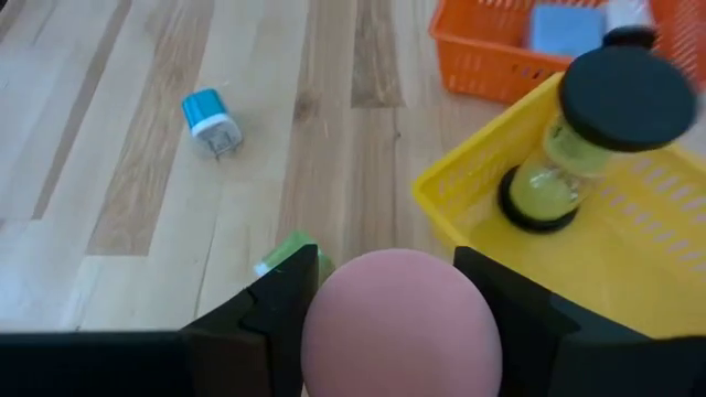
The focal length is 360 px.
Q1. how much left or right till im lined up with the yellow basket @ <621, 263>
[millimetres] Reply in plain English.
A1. The left/right gap between the gripper fingers and the yellow basket @ <621, 263> measures 142 mm to the right.

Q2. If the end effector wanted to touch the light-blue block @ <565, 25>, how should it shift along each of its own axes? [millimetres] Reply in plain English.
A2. The fingertips will meet the light-blue block @ <565, 25> after a gripper-frame move of 132 mm to the right, 82 mm up and 171 mm forward.

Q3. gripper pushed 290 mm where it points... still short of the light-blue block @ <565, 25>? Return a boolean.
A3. false

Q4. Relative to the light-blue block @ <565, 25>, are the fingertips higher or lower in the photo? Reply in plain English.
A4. In the photo, the fingertips appear lower than the light-blue block @ <565, 25>.

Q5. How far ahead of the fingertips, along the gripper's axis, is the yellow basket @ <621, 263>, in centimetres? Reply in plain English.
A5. Moving straight along its axis, the tool tip reaches the level of the yellow basket @ <621, 263> after 8.2 cm.

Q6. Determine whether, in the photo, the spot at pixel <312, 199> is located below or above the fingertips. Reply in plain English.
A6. In the photo, the spot at pixel <312, 199> is above the fingertips.

